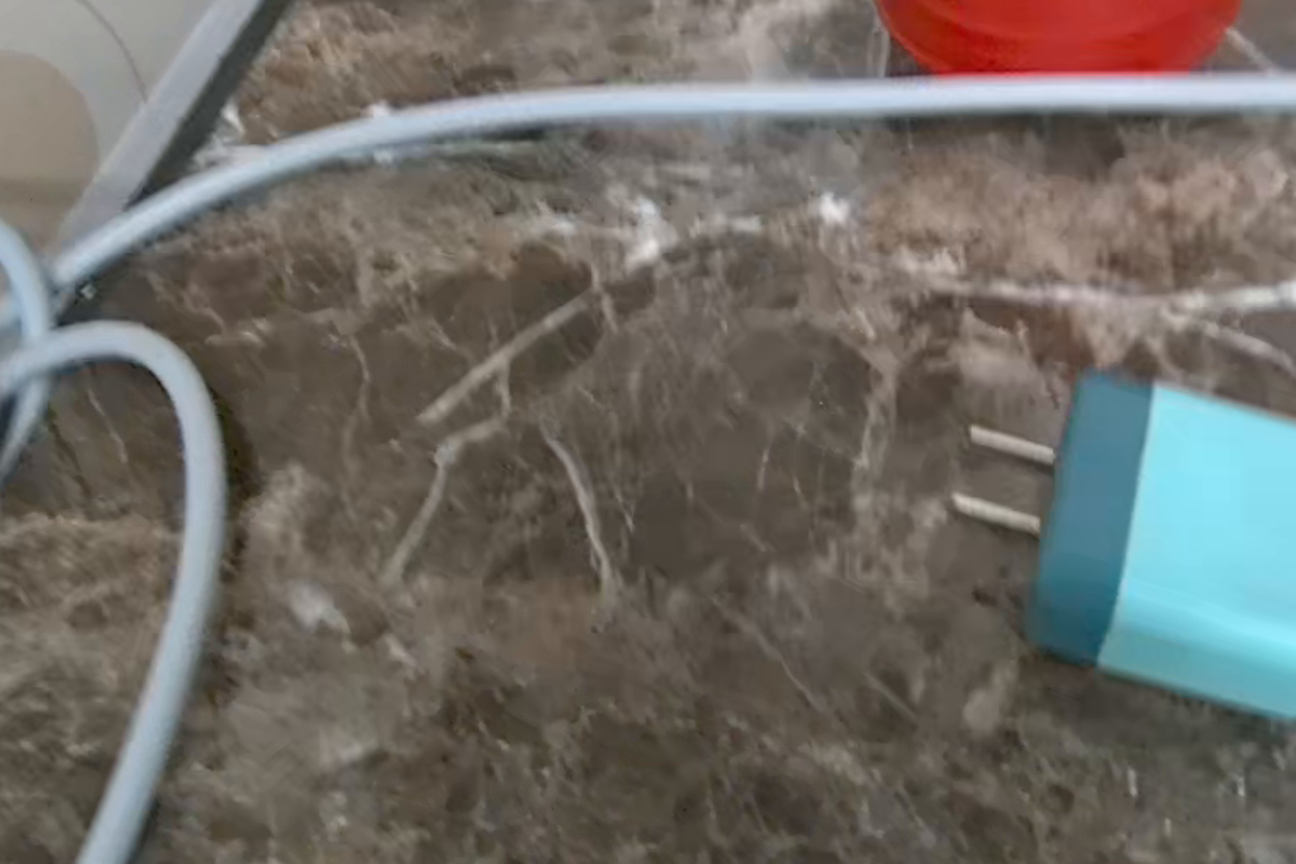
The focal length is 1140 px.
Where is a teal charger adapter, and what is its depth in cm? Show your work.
Location: (1201, 494)
Opposite edges: (1123, 676), (1196, 395)
Size in the image = √((1196 − 1123)² + (676 − 395)²) = 290 px
True size ≈ 4.5 cm
Distance = focal length × true size ÷ size in the image = 1140 × 4.5 ÷ 290 = 17.7 cm
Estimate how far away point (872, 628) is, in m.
0.20
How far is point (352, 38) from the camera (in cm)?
32.0
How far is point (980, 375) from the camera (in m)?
0.23
